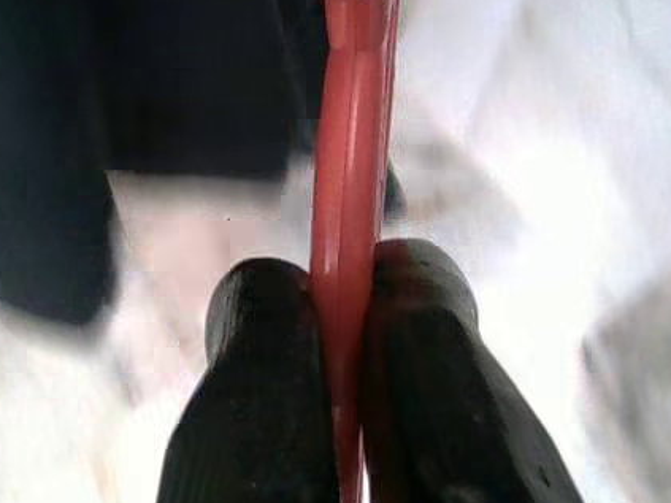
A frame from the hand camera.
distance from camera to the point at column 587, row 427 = 25.1 inches
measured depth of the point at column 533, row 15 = 28.8 inches
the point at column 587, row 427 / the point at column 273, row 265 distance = 24.7 inches
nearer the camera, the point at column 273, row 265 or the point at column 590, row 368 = the point at column 273, row 265
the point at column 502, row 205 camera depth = 26.9 inches
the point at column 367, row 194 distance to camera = 3.3 inches
